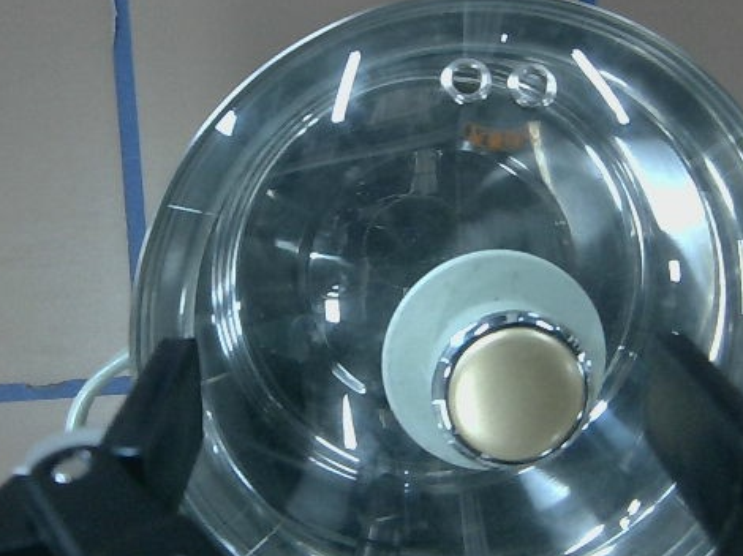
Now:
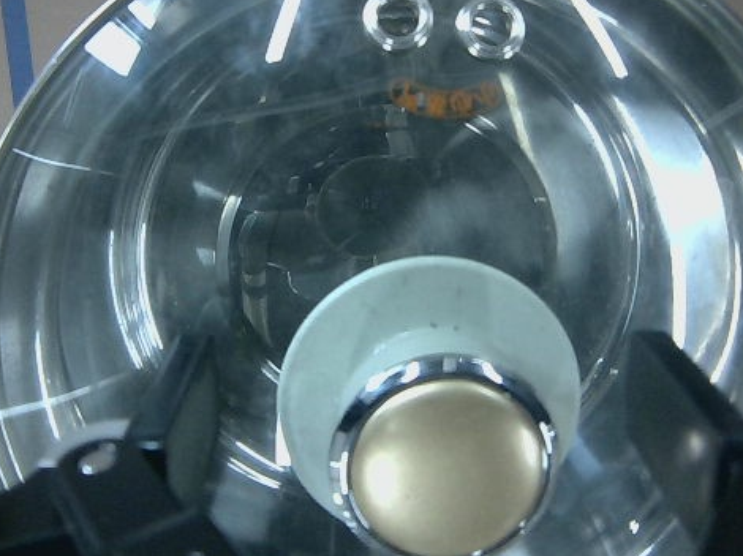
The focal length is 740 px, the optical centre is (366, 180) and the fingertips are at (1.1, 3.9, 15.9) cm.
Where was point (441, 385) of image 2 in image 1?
[507, 332]
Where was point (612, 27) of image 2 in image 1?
[616, 85]
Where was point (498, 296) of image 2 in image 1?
[543, 277]
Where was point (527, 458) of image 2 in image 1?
[572, 382]
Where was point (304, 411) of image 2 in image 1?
[403, 367]
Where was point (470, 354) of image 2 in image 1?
[526, 310]
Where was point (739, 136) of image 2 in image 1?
[719, 172]
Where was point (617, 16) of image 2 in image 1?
[620, 76]
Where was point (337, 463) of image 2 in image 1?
[437, 400]
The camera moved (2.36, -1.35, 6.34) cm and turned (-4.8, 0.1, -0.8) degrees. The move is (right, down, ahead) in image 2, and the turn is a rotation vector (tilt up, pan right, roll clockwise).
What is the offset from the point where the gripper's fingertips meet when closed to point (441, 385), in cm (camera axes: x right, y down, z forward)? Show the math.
In image 1: (507, 332)
Lens distortion: small
Corrected for the turn = (507, 332) rotated by (4.8, -0.1, 0.8) degrees = (502, 270)
Disparity in y = 270 − 385 = -115 px
Pixels from centre = 270 − 180 = 90 px
Depth = (focal length × move down − pixels from centre × move ahead) / disparity = (740 × (-1.35) − 90 × 6.34) / (-115) = (-999 − 570.6) / (-115) = -1569.6 / (-115) = 13.6 cm
Right of the camera = (x − centre x) × depth / focal length = (441 − 366) × 13.6 / 740 = 1.4 cm
Down from the camera = (y − centre y) × depth / focal length = (385 − 180) × 13.6 / 740 = 3.8 cm
Offset = (right, down, depth) − fingertips = (1.4, 3.8, 13.6) − (1.1, 3.9, 15.9) = (0.3, -0.1, -2.3) cm
Between the fingers? yes
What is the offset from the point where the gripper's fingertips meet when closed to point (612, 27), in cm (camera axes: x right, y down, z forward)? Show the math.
In image 1: (616, 85)
Lens distortion: small
Corrected for the turn = (616, 85) rotated by (4.8, -0.1, 0.8) degrees = (620, 25)
Disparity in x = 620 − 612 = 8 px, too small to triangulate
Estimated depth ≈ 18.9 cm
Right of the camera = (x − centre x) × depth / focal length = (612 − 366) × 18.9 / 740 = 6.3 cm
Down from the camera = (y − centre y) × depth / focal length = (27 − 180) × 18.9 / 740 = -3.9 cm
Offset = (right, down, depth) − fingertips = (6.3, -3.9, 18.9) − (1.1, 3.9, 15.9) = (5.2, -7.8, 3.0) cm
Between the fingers? no
